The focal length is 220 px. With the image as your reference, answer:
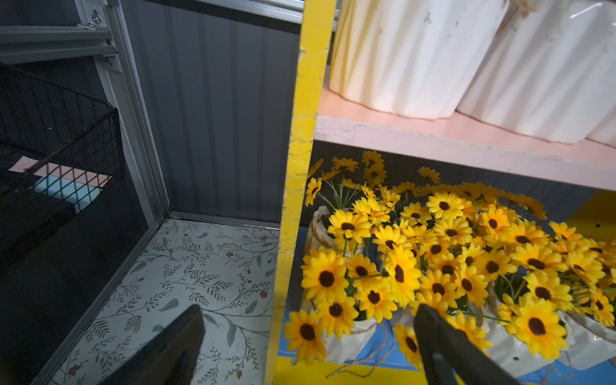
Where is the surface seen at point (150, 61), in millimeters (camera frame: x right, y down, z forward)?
(-301, -235, 410)

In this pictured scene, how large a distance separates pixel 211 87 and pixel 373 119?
1.412ft

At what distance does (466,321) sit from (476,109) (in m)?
0.161

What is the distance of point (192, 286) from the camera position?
1.438ft

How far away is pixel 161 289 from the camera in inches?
16.70

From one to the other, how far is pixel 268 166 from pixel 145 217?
35.1cm

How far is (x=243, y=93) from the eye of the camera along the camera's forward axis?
445 millimetres

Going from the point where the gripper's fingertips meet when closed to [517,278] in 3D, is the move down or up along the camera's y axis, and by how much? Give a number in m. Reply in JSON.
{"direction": "down", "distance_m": 0.033}

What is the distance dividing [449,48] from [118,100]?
21.48 inches

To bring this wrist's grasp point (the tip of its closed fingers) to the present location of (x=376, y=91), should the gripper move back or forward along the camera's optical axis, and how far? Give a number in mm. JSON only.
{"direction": "forward", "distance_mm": 27}

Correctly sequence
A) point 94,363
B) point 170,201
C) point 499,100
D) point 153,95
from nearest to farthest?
point 499,100
point 94,363
point 153,95
point 170,201

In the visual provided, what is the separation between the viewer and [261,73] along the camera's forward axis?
425mm

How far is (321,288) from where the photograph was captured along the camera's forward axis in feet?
0.522

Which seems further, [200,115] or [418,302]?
[200,115]

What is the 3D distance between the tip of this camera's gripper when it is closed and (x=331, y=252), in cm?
7.8

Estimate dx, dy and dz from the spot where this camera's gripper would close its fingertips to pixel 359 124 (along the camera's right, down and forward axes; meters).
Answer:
(0.025, -0.082, 0.011)

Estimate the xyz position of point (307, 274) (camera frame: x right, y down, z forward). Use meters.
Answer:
(0.000, 0.059, 0.164)

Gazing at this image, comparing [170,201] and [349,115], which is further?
[170,201]

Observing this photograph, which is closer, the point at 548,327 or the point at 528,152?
the point at 528,152

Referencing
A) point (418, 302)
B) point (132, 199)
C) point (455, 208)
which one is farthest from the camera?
point (132, 199)

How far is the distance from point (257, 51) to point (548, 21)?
0.399 meters

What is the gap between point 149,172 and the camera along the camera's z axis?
1.705 feet

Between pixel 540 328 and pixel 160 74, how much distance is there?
0.619 metres

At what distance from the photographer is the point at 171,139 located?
498 mm

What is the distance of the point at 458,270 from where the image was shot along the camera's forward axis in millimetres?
213

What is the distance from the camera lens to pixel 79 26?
1.080ft

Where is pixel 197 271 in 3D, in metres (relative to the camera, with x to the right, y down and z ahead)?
(-0.239, 0.160, 0.464)
